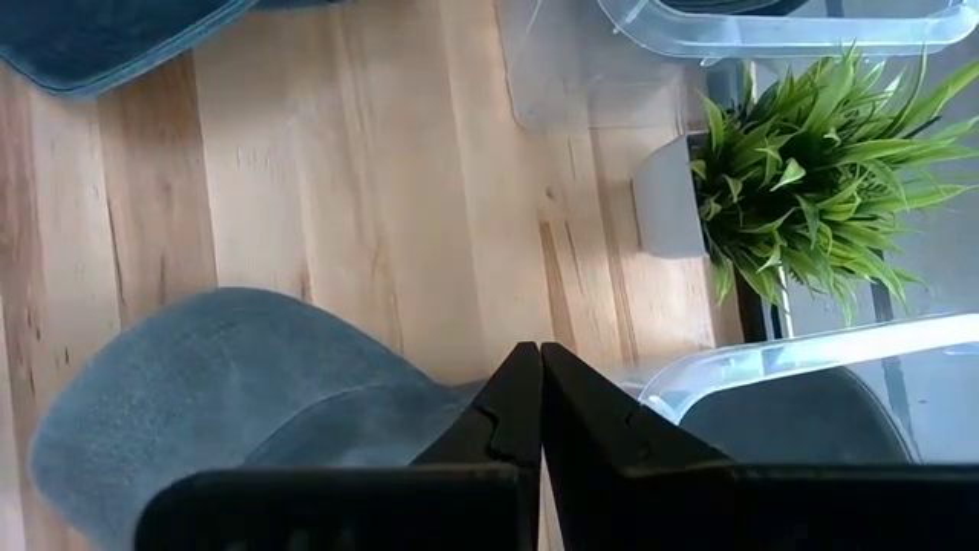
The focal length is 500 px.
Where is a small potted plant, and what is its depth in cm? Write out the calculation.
Position in the image: (800, 176)
Edges: (797, 280), (813, 64)
Apparent span = sqrt((813 - 797)^2 + (280 - 64)^2) = 217 px
True span: about 8.6 cm
Depth = focal length * true span / apparent span = 500 * 8.6 / 217 = 19.8 cm
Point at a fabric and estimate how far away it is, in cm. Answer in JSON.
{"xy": [242, 381], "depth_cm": 21.5}
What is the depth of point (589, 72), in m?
0.315
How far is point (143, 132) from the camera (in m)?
0.244
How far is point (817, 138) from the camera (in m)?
0.194
